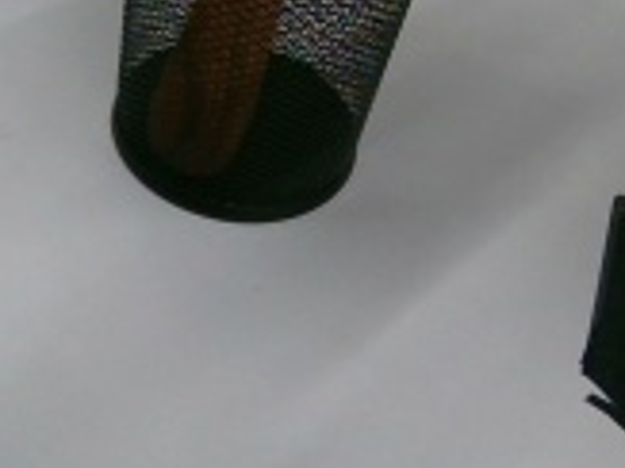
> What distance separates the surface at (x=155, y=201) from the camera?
About 258 mm from the camera.
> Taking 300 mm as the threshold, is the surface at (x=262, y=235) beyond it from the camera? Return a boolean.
False
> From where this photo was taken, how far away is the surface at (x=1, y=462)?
Roughly 193 mm.
